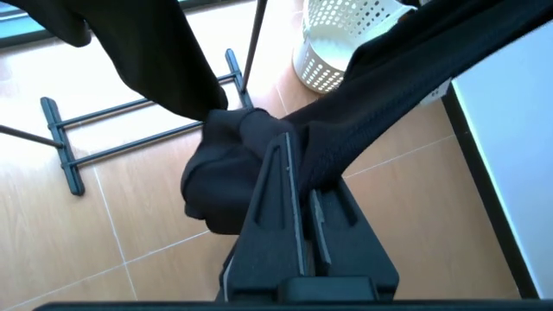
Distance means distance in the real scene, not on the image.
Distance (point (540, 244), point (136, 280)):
181.4 cm.
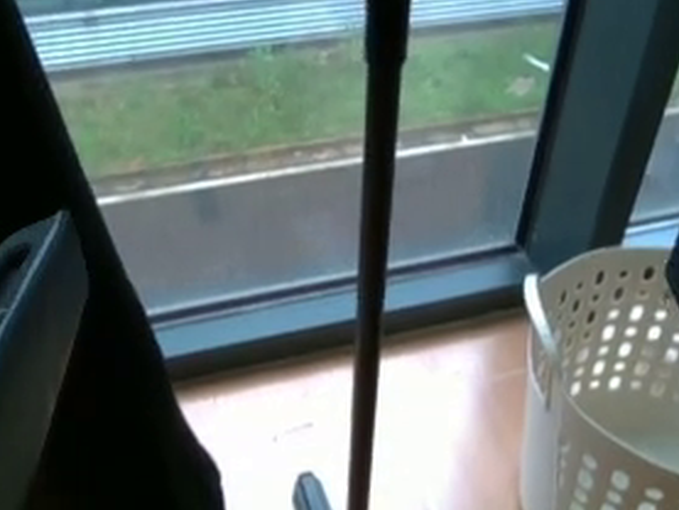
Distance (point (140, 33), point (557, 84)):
64.2 cm.
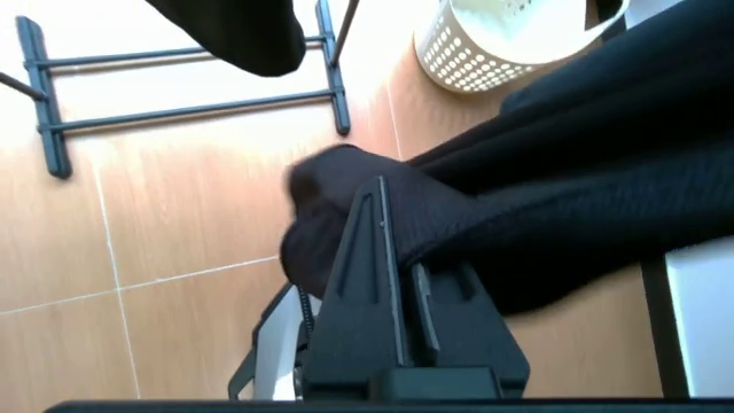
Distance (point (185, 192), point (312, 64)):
52.4 cm.
